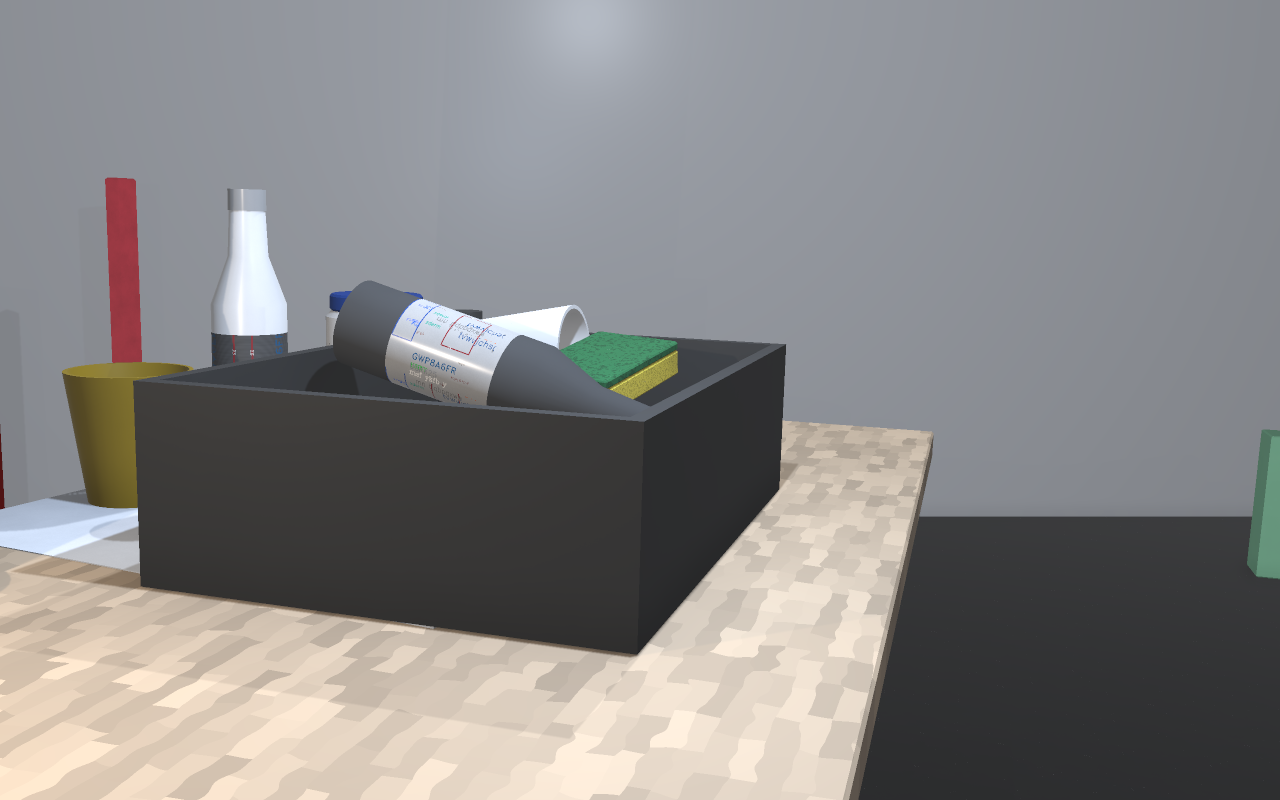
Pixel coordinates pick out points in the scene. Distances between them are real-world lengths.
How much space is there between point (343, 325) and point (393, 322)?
0.114 ft

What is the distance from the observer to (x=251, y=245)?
970 mm

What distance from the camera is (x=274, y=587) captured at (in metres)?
0.668

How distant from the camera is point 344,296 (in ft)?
3.430

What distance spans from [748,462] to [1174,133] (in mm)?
3794

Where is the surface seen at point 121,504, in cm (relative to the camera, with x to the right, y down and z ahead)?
(-37.4, 7.5, 86.7)

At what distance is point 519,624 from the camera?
627mm

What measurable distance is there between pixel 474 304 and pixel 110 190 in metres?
1.239

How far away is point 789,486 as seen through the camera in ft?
3.292

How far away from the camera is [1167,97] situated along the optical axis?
406.6 cm

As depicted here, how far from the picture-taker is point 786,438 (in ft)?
4.004

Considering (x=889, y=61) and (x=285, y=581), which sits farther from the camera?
(x=889, y=61)

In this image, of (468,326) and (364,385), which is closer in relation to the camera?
(468,326)

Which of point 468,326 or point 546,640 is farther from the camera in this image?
point 468,326

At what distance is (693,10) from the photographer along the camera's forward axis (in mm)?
3848

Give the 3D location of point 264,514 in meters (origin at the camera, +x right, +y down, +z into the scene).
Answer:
(-0.207, 0.063, 0.663)

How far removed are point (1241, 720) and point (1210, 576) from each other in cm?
114.0
